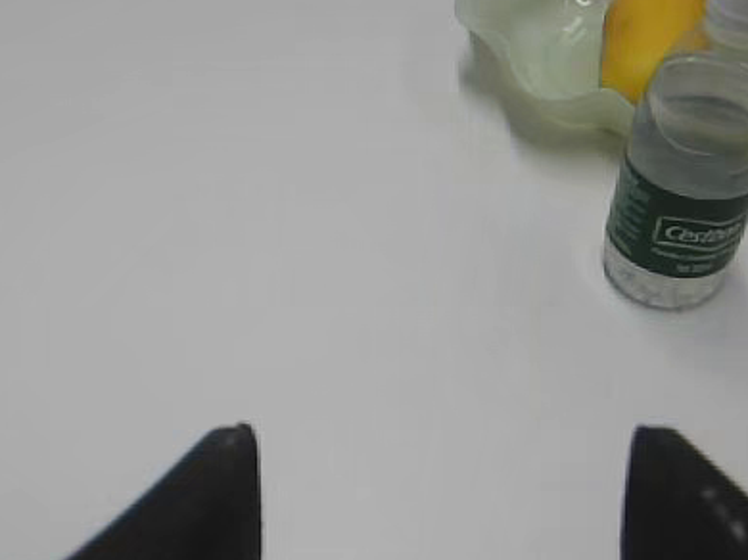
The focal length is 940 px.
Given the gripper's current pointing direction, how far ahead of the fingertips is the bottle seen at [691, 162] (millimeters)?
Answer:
275
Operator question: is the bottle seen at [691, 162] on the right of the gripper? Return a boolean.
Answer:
true
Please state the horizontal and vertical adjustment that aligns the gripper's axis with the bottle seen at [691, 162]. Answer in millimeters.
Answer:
right by 108, down by 32
